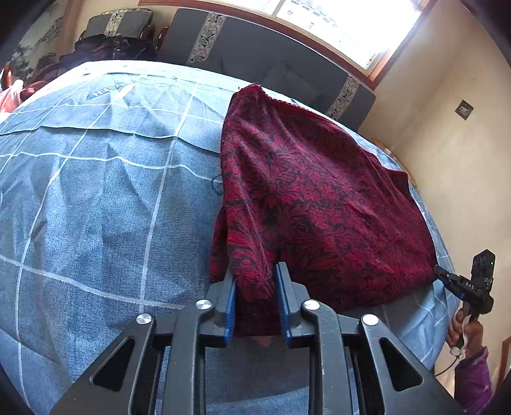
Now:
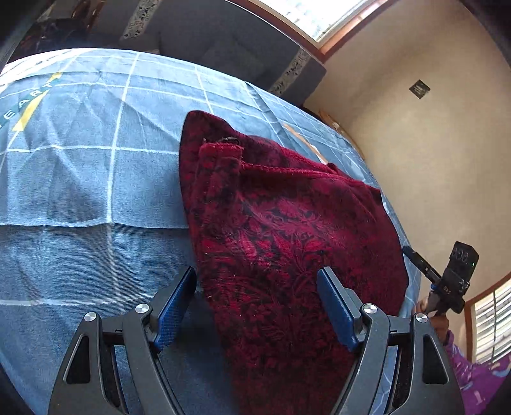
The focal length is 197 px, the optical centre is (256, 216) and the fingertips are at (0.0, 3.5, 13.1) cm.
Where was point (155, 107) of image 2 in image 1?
[214, 101]
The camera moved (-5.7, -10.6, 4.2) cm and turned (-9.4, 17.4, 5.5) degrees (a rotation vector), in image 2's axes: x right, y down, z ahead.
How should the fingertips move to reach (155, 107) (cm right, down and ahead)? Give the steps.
Same point in image 1: (214, 101)
Lens distortion: too large to triangulate
Estimated depth ≈ 18.5 cm
Right of the camera ≈ -12.1 cm
Down from the camera ≈ -13.1 cm
From the fingertips = (right, down, depth) - fingertips = (-12.1, -13.1, 18.5) - (0.0, 3.5, 13.1) = (-12.1, -16.6, 5.4) cm
Would closing now pinch that exact spot? no
